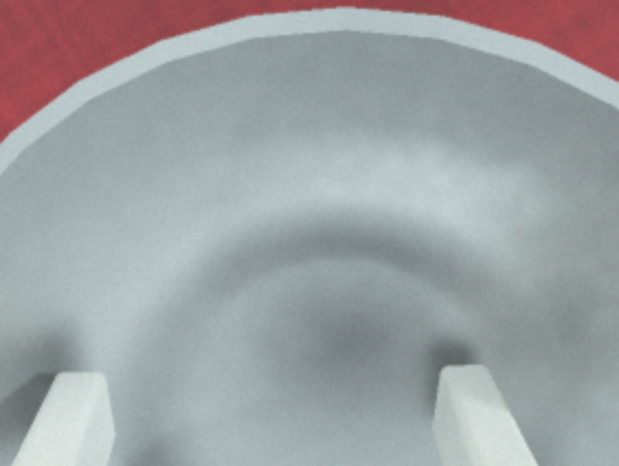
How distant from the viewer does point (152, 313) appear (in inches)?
5.53

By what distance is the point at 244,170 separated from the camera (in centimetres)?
12.6

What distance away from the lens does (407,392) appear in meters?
0.142

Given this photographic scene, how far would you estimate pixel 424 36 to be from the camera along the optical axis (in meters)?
0.093

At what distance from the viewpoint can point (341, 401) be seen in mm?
144

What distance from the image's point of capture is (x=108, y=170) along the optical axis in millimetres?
115

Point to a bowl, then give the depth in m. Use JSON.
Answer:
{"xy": [310, 357], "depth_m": 0.142}

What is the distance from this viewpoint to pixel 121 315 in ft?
0.451

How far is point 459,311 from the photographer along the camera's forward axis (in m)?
0.138
